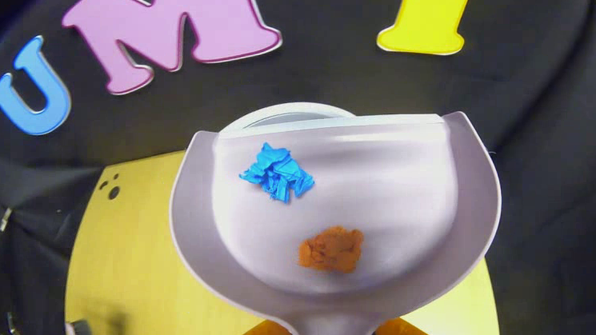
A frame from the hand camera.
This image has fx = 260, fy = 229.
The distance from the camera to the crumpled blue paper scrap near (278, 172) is 0.17 m.
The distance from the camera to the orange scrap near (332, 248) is 0.14 m.
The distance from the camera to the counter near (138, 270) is 0.47 m.
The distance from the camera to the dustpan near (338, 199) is 0.16 m.
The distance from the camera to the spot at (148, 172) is 0.68 m.
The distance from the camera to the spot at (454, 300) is 0.32 m.
